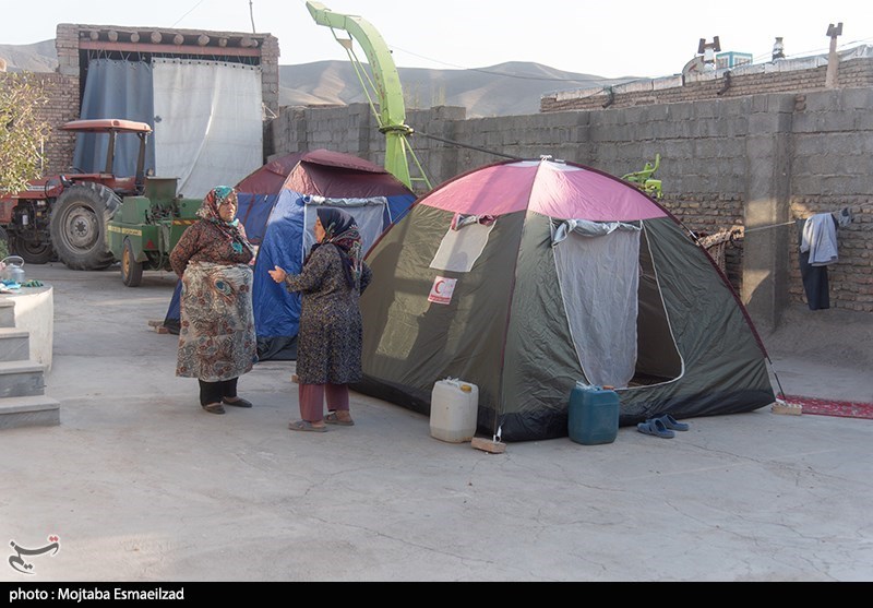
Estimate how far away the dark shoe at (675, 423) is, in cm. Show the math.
Edges: (659, 417), (687, 431)
Actual size parallel to the image plane ~ 21.3 cm
Size in pixels = sqrt((687 - 659)**2 + (431 - 417)**2) = 31 px
Focal length ~ 1080 px
Distance = focal length * actual size / size in pixels = 1080 * 21.3 / 31 = 742.1 cm
